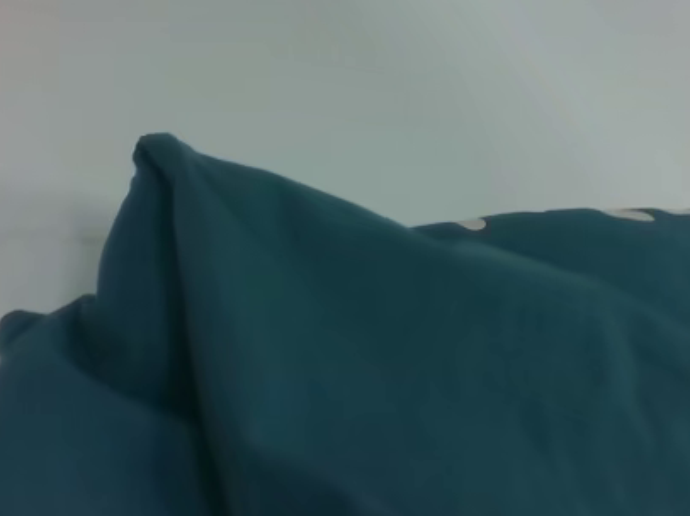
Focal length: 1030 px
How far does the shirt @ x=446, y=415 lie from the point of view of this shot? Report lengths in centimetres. About 32.7 centimetres.
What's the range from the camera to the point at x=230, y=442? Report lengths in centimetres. About 27.9 centimetres.
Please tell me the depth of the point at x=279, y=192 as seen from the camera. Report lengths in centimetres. About 35.4 centimetres.
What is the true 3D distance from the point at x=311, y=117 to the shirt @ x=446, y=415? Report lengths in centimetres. About 18.7 centimetres.
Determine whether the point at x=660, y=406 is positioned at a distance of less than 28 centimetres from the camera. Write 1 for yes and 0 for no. 0
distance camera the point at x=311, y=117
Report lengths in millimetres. About 469 millimetres.
